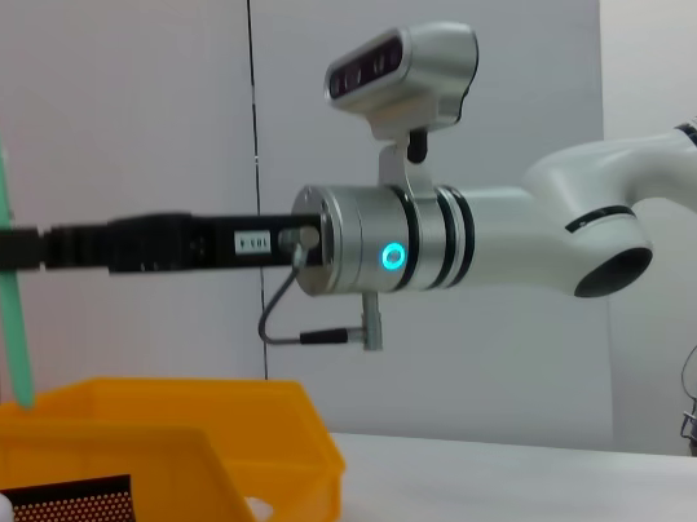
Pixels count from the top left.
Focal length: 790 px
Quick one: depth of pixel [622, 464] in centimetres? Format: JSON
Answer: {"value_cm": 74.2}
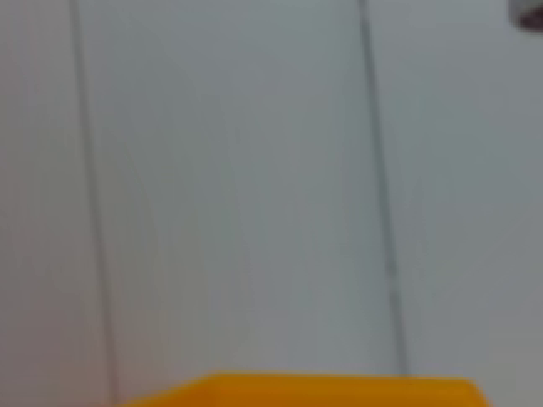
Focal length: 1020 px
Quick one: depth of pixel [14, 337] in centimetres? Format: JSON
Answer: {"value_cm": 59.9}
